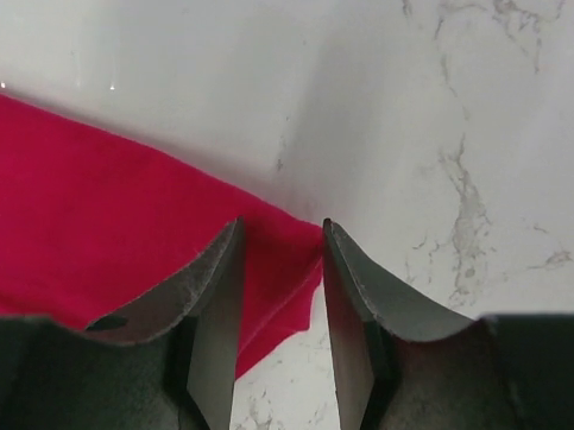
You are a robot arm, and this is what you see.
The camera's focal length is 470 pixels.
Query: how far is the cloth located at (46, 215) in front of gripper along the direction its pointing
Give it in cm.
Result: about 1.1cm
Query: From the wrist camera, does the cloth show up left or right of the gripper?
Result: left
